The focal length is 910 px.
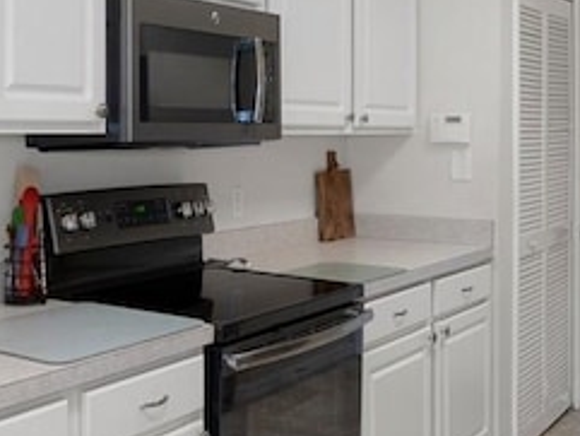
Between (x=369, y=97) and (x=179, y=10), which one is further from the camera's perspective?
(x=369, y=97)

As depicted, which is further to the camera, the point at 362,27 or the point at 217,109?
the point at 362,27

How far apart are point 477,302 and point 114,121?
195 centimetres

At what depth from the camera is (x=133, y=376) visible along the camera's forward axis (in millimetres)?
1899

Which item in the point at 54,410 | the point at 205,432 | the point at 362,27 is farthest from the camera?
the point at 362,27

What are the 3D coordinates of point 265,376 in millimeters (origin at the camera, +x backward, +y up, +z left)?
(-2290, -390, 66)

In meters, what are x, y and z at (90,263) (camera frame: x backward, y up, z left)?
(-2.53, -0.13, 0.56)

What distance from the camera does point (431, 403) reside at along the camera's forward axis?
3.33 metres

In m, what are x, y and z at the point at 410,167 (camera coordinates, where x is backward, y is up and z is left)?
(-3.99, 0.22, -0.49)

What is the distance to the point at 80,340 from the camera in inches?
75.0

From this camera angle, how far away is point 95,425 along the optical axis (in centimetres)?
180

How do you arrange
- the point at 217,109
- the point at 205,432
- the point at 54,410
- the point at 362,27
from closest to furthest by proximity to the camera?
the point at 54,410 < the point at 205,432 < the point at 217,109 < the point at 362,27

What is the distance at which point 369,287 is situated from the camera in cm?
287

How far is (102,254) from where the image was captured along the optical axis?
8.45ft

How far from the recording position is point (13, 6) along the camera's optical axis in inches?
75.7

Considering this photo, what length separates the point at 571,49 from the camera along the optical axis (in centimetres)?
466

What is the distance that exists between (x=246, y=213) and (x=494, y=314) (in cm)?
113

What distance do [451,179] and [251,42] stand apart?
4.98 feet

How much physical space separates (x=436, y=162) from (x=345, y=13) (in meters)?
0.87

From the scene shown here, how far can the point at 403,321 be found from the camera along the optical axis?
309 centimetres

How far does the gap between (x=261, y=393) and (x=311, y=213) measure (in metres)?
1.68

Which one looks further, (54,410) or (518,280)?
(518,280)

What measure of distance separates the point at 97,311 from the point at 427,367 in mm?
1431
